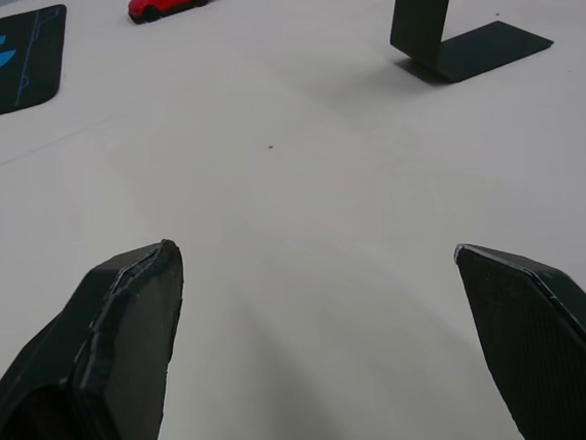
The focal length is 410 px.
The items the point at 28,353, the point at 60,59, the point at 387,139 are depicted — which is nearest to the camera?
the point at 28,353

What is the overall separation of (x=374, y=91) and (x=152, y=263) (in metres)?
0.26

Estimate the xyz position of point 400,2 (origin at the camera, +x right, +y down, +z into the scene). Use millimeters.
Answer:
(72, -148, 273)

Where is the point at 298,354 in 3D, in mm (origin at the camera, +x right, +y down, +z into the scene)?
(1, 54, 159)

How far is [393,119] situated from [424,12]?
0.07 m

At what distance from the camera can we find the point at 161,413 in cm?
7.4

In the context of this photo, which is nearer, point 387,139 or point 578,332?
point 578,332

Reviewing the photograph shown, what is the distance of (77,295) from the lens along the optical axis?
6.3 centimetres

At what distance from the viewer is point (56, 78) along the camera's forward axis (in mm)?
366

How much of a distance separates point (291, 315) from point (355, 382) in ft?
0.13

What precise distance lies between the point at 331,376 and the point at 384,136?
6.38 inches

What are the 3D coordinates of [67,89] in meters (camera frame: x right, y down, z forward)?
(-0.210, -0.122, 0.362)

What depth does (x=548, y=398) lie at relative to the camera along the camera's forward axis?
67 millimetres

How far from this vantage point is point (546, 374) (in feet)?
0.22

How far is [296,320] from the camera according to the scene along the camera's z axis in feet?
0.56

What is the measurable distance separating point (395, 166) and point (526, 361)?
175mm

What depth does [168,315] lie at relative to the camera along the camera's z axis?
0.266 feet

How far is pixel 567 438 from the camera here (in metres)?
0.06

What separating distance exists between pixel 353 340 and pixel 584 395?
10.5 centimetres

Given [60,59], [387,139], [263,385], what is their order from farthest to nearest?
[60,59], [387,139], [263,385]

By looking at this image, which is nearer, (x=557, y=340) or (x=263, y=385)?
(x=557, y=340)

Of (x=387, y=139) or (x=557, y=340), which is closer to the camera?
(x=557, y=340)

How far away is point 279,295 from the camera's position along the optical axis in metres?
0.18
